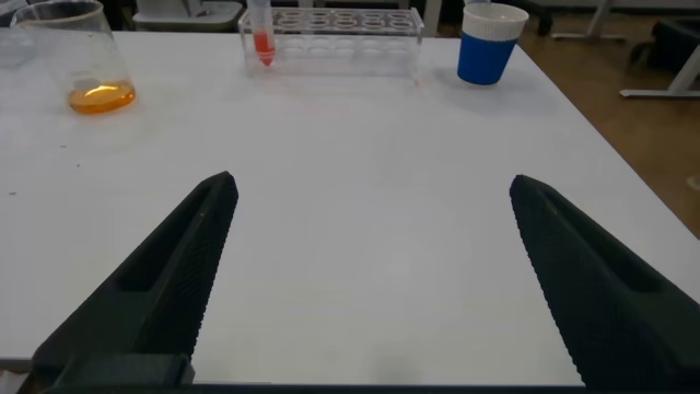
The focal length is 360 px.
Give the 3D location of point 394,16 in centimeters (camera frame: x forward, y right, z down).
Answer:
(50.6, 6.7, -26.3)

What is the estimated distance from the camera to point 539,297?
26.1 cm

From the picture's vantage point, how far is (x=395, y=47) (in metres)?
0.50

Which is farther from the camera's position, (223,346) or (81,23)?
(81,23)

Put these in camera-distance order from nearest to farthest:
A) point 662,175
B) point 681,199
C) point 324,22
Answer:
point 324,22 → point 681,199 → point 662,175

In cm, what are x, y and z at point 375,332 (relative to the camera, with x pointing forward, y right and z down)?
(24.0, 1.9, 8.9)

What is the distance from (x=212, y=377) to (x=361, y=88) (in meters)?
0.39

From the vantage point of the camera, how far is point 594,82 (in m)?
2.17

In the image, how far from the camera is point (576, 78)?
2.20m

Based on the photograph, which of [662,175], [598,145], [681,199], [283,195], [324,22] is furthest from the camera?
[662,175]

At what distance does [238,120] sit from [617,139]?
1942mm

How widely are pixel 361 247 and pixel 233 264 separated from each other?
10.2 cm

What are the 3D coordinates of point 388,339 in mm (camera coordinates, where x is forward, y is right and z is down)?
(237, 28, 93)

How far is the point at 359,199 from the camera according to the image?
331 millimetres

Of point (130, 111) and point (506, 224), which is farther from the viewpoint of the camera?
point (130, 111)

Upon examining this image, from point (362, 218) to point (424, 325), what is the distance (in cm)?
10.8

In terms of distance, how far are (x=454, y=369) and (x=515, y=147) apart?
0.883 ft

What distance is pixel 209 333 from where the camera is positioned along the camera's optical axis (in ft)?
0.78

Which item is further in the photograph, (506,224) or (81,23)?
(81,23)

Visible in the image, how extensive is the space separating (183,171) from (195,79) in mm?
211

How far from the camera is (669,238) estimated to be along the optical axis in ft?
1.00

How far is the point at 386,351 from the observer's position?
0.757 feet

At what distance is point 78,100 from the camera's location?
16.19 inches
